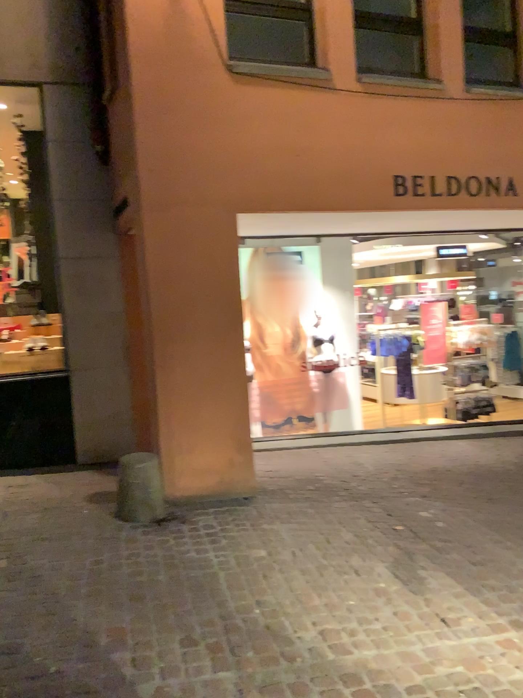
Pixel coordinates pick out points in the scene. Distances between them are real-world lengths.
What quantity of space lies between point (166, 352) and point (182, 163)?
1384 millimetres

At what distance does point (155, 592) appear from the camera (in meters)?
2.96

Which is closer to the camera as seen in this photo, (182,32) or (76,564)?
(76,564)

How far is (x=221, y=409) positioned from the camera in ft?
14.5

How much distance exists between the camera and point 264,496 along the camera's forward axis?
4484 millimetres

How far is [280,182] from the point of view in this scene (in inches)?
179

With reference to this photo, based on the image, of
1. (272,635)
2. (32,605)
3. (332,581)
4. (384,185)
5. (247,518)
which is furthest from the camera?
(384,185)

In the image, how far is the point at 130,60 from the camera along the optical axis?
4.07m

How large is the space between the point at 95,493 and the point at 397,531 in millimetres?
2252

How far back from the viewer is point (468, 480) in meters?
5.00

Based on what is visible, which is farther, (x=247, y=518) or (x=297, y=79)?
(x=297, y=79)

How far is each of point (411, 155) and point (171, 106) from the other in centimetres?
205

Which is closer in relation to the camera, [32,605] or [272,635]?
[272,635]

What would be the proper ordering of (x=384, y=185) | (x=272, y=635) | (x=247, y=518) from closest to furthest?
(x=272, y=635) → (x=247, y=518) → (x=384, y=185)

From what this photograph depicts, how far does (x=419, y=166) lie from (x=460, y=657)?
149 inches

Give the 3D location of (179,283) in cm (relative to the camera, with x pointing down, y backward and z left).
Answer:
(-43, -426, 59)

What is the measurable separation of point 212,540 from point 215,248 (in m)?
2.08

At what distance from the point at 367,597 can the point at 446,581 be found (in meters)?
0.51

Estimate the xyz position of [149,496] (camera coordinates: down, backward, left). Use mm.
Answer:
(1059, -3951, 756)

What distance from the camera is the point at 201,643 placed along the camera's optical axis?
2.53 m

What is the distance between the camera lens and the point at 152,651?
8.05 ft

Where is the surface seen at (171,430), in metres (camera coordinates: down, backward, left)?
(0.66, -4.28, 0.66)

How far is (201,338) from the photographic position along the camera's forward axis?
4340 mm
